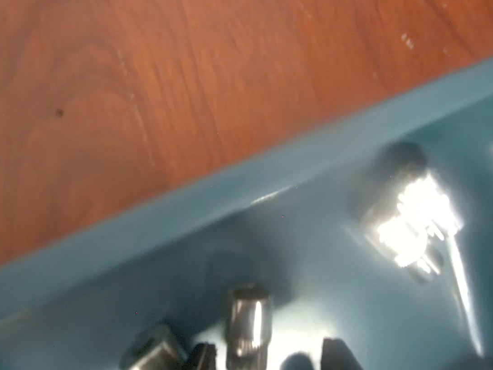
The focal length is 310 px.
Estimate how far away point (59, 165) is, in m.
0.10
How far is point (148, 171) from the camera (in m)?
0.10
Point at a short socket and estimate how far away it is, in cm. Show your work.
Location: (249, 322)
Edges: (227, 330), (271, 331)
Size in the image = sqrt((271 - 227)^2 + (331 - 330)^2) = 44 px
True size ≈ 1.5 cm
Depth = focal length * true size / size in the image = 310 * 1.5 / 44 = 10.6 cm
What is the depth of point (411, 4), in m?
0.12
